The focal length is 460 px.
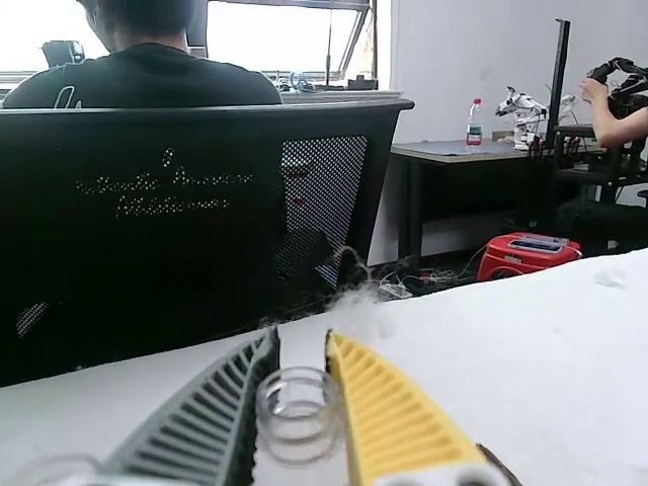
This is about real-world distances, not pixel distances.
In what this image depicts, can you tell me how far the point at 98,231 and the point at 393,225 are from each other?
2310mm

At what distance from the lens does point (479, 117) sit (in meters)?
2.133

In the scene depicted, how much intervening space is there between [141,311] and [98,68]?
35.6cm

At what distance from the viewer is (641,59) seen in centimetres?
294.0

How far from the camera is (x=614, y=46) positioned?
2833 millimetres

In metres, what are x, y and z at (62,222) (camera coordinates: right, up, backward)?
(-0.259, 0.021, -0.451)

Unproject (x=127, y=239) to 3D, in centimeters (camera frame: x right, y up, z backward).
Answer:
(-20.9, 0.5, -48.3)

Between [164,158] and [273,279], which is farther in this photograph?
[273,279]

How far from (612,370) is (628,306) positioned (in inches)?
4.91

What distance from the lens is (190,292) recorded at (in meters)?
0.548

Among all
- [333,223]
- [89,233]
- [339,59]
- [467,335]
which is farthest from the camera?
[339,59]

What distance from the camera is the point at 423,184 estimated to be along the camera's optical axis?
249.7cm

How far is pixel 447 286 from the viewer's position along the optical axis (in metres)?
2.518

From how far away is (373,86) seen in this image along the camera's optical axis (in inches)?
98.29

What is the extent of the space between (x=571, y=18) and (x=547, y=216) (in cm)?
135.3

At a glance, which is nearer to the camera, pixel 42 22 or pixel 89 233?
pixel 89 233

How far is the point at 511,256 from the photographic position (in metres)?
1.683
